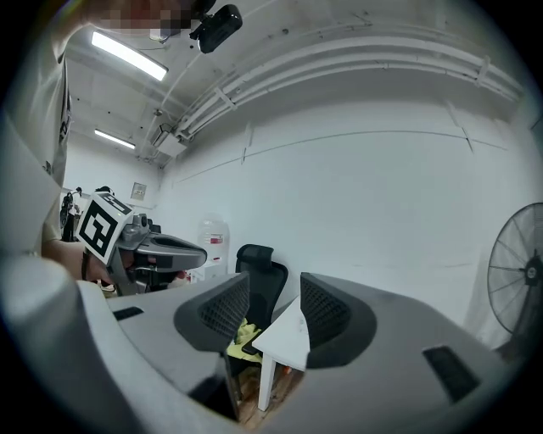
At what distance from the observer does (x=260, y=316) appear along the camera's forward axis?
2.829 ft

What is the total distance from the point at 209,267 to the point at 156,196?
4.917 m

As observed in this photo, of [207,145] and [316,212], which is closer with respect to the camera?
[316,212]

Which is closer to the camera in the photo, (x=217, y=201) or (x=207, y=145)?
(x=217, y=201)

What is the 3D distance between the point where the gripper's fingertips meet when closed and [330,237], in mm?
929

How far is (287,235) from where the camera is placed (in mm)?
1094

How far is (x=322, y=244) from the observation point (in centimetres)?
93.2

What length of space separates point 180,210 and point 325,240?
2779 mm

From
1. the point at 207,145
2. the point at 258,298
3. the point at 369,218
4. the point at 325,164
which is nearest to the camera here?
the point at 369,218

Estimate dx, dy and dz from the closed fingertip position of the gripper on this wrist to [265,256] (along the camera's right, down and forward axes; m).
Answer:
(-0.053, 0.271, 0.829)

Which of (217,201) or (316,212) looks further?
(217,201)

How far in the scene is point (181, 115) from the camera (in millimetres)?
1921

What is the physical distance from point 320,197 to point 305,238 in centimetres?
36.2

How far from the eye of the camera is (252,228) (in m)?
1.301

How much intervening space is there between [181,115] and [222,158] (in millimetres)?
1584

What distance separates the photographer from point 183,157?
2938mm

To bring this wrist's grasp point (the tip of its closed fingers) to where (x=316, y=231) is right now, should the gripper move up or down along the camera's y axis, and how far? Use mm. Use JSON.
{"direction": "down", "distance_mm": 91}

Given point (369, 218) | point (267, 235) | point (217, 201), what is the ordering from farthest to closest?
point (217, 201) → point (267, 235) → point (369, 218)

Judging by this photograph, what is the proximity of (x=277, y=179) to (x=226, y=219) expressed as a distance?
787 millimetres

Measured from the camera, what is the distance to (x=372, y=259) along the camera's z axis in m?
0.732

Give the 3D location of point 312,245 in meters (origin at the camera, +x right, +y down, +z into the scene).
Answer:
(0.312, 0.252, 0.971)

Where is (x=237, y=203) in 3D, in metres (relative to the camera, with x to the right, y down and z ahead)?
(-0.425, -0.115, 1.477)

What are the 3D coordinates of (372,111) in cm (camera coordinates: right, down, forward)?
(96.4, -99.8, 85.6)

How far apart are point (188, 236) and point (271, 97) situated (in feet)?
8.885

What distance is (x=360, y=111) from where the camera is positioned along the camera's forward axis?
921 millimetres

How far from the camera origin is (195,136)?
9.100 feet

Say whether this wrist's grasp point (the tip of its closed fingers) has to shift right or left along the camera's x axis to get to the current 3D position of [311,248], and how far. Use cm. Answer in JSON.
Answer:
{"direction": "right", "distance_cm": 31.2}
